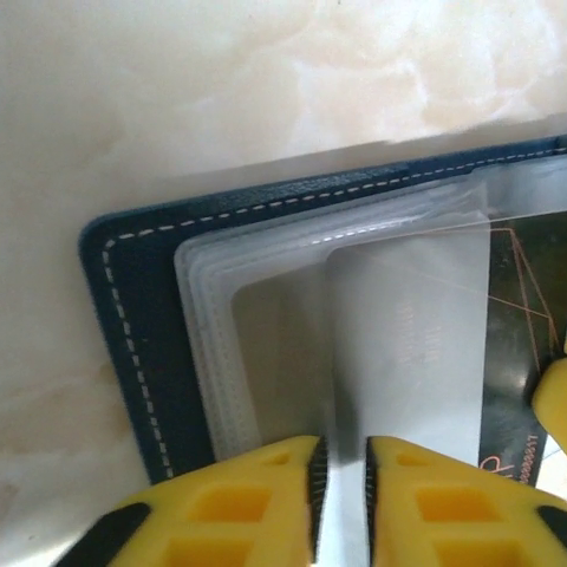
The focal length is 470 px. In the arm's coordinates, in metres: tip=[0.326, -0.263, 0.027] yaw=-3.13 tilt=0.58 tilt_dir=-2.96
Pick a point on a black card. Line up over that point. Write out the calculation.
Black card: pixel (532, 285)
Where the gripper would land: (339, 454)
Offset right in the picture ≈ 0.042 m
Offset up in the picture ≈ 0.031 m
Picture right, in the arm's axes = (cos(yaw), sin(yaw)) = (cos(-3.13), sin(-3.13)) = (-1.000, -0.012)
Picture up, in the arm's axes = (-sin(yaw), cos(yaw)) = (0.012, -1.000)
Move = offset right × picture right + offset up × picture up = 0.042 × (-1.000, -0.012) + 0.031 × (0.012, -1.000) = (-0.042, -0.032) m
New position = tip + move = (0.326, -0.263) + (-0.042, -0.032) = (0.284, -0.295) m
Length of the move = √((-0.042)² + (-0.032)²) = 0.053 m
Lined up before the move (within 0.02 m)? 0.053 ≥ 0.02, so no
